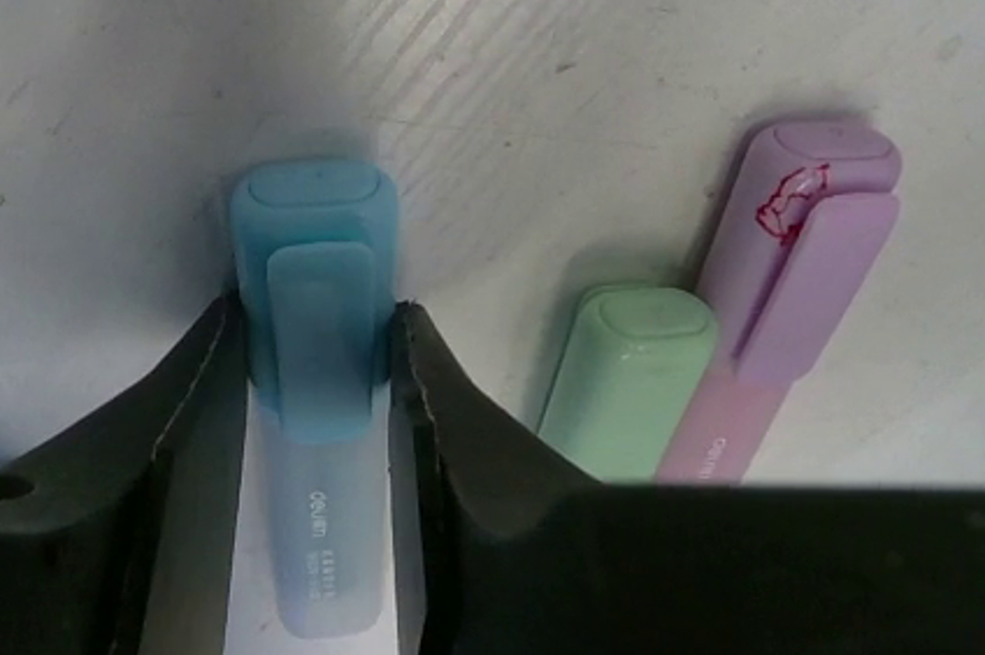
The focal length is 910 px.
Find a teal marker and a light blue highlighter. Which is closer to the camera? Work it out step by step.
Teal marker: at (642, 342), depth ≈ 14.4 cm
Light blue highlighter: at (310, 219), depth ≈ 12.3 cm
Comparison: 12.3 < 14.4
Closer: light blue highlighter
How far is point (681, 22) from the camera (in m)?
0.128
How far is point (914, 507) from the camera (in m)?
0.033
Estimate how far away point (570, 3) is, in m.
0.123
